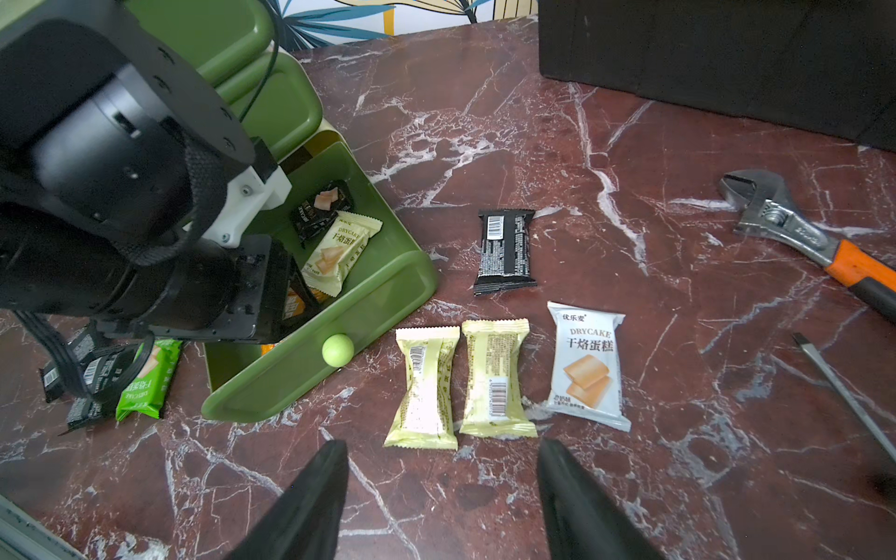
> Q: how far are the fingertips from the white packet at pixel (588, 364) (cm)? A rough figure will do. Write numbers in words.
sixteen centimetres
> The gripper tips — how far from the pale yellow packet at pixel (427, 387) (cm)? A rough figure will do. Write numbers in words.
fourteen centimetres
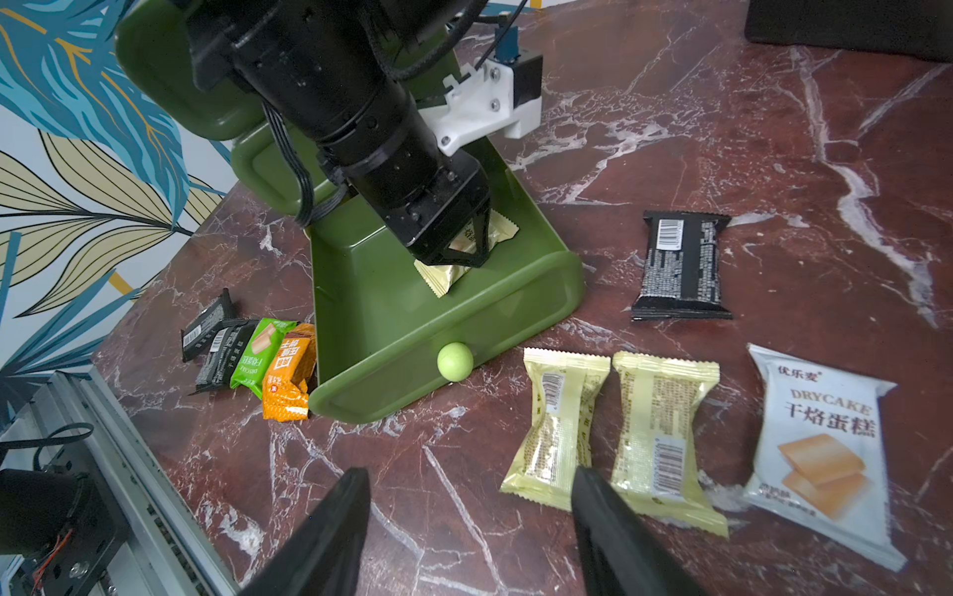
> Q: how far are the fingertips from the green knob at pixel (454, 361) (cm)? A rough figure will do. Write numbers in words.
twelve centimetres
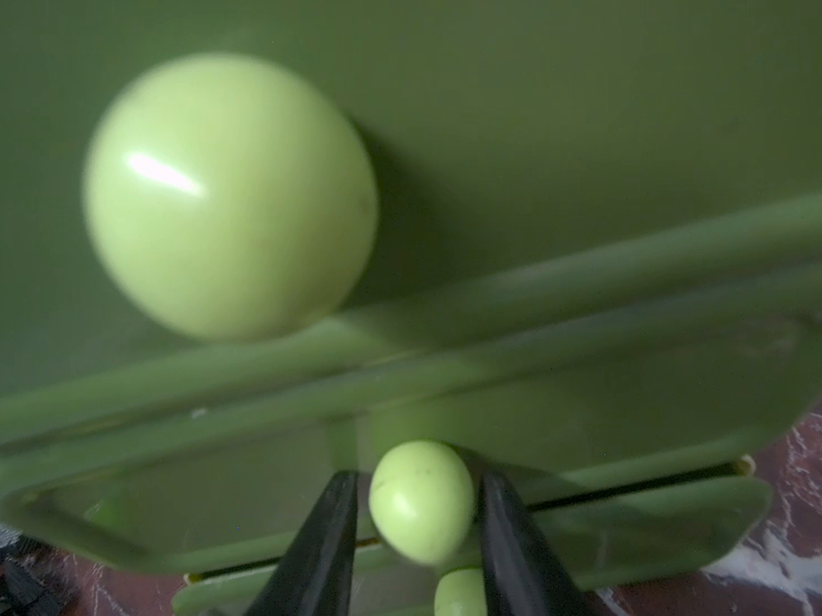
> Q: how far are the fingertips from the large blurred top knob at pixel (231, 195) (cm)? A rough figure will do. Write numbers in words.
eight centimetres
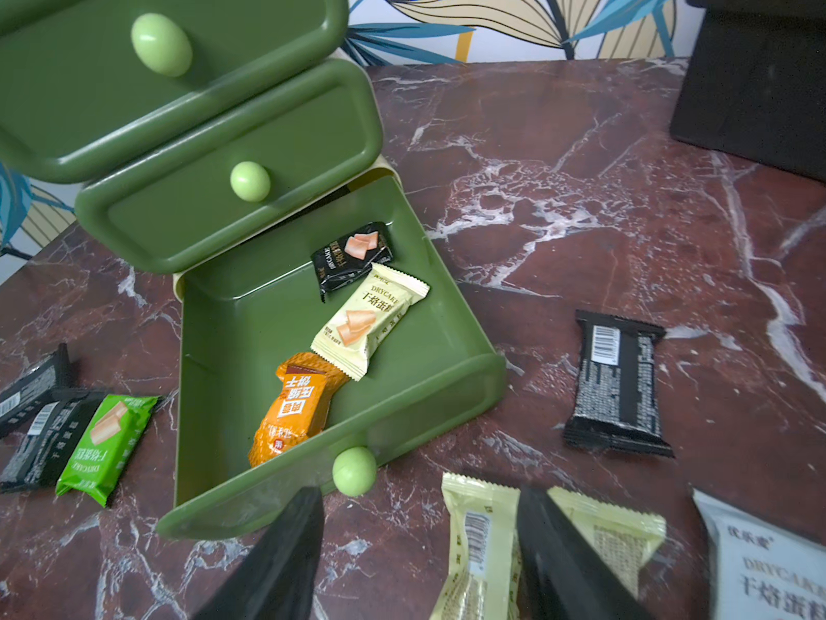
> Q: how far are the fingertips from the white packet at pixel (768, 569) (cm)? A rough figure will do. Write numbers in words.
seventeen centimetres
